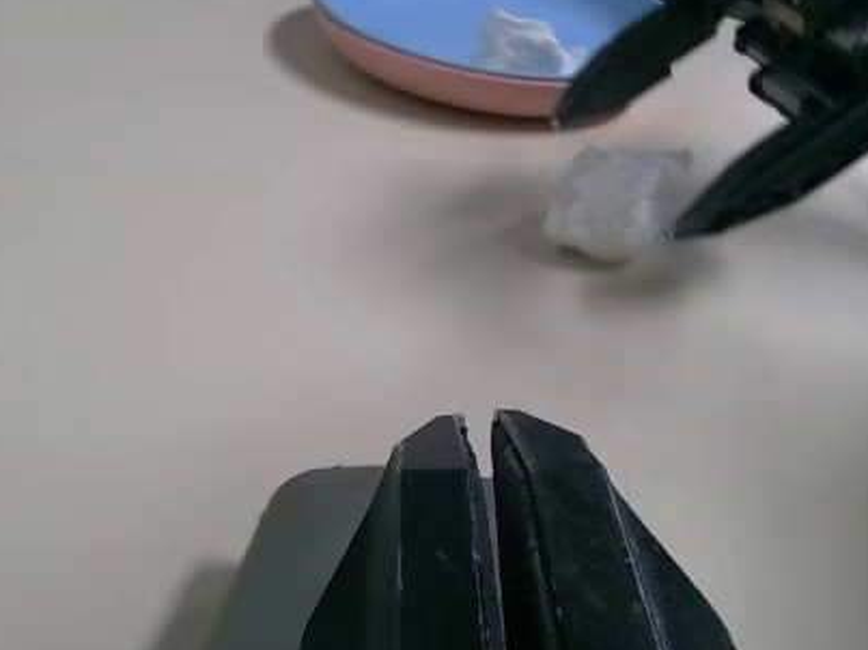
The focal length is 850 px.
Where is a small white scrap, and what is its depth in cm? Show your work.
Position in the image: (612, 203)
Edges: (598, 260), (629, 150)
Apparent size = √((629 − 598)² + (260 − 150)²) = 114 px
Real size ≈ 4.1 cm
Depth = focal length × real size / apparent size = 850 × 4.1 / 114 = 30.6 cm
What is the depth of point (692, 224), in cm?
27.4
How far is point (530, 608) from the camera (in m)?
0.07
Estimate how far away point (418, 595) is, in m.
0.06
